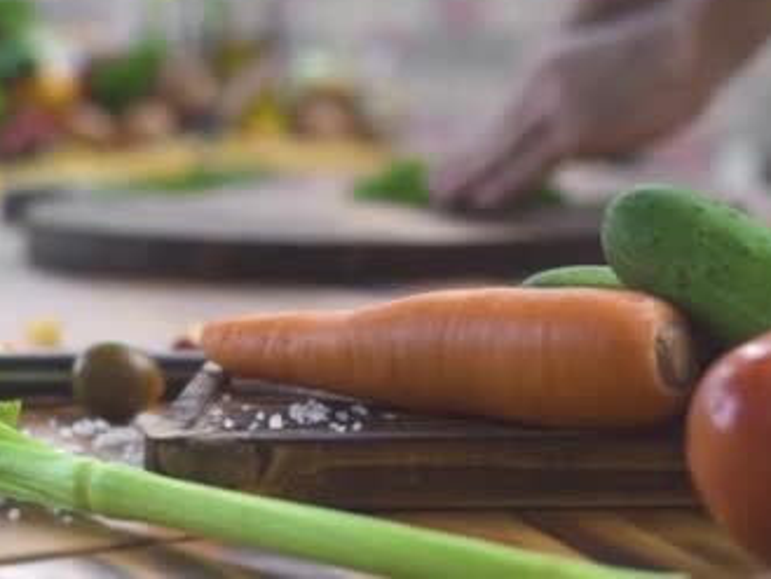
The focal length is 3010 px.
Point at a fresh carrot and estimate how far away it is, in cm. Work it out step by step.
Position in the image: (479, 352)
Opposite edges: (202, 343), (694, 362)
Apparent size = √((694 − 202)² + (362 − 343)²) = 492 px
Actual size ≈ 16.5 cm
Distance = focal length × actual size ÷ apparent size = 3010 × 16.5 ÷ 492 = 100.9 cm
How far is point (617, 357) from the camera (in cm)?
97.9
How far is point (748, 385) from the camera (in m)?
0.86
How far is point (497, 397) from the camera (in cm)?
100.8
